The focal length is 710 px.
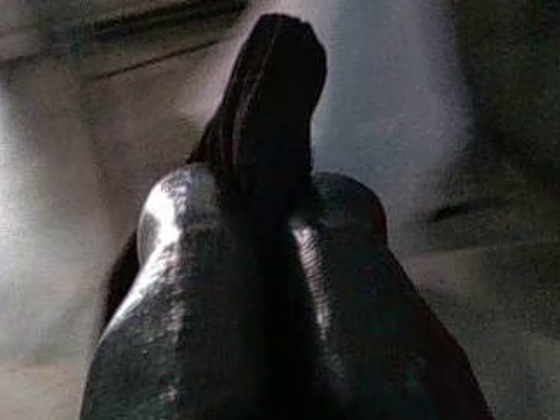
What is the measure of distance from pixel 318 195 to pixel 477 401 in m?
0.028

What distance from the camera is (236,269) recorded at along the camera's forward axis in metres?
0.071

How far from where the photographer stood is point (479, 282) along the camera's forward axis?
0.970m

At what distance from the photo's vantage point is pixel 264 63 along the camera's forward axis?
0.279ft

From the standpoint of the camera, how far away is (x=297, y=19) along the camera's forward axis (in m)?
0.088

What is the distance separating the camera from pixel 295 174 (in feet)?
0.278

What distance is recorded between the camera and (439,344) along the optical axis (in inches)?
2.66

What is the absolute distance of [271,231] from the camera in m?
0.081

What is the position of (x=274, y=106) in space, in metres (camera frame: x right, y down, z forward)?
(-0.001, -0.012, 0.085)

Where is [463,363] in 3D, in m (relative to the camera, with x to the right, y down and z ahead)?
(0.017, 0.014, 0.069)

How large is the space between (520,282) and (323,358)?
0.965m

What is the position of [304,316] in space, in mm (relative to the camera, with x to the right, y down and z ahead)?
(2, 10, 68)

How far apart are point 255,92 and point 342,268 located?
0.025m

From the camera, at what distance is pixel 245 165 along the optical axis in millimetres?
83

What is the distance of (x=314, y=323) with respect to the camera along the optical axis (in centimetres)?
6.7
